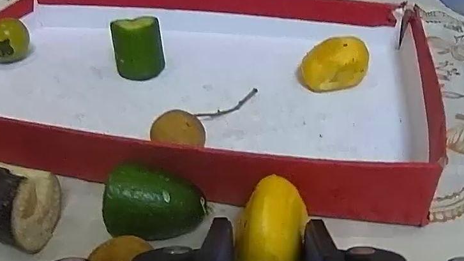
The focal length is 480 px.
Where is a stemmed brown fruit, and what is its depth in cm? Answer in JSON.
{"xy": [178, 128], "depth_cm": 22.0}
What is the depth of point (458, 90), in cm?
30.0
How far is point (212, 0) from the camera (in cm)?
35.5
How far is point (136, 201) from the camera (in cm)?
17.6
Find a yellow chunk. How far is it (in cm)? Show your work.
Pixel: (336, 64)
Edges: (298, 67), (369, 61)
Span in the image = sqrt((369 - 298)^2 + (67 - 61)^2) = 71 px
Real span ≈ 4.4 cm
Distance from the camera = focal length * real span / span in the image = 480 * 4.4 / 71 = 29.7 cm
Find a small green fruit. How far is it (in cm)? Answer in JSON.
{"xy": [7, 41], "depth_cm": 30.7}
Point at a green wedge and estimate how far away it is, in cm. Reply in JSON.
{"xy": [151, 201], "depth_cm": 17.7}
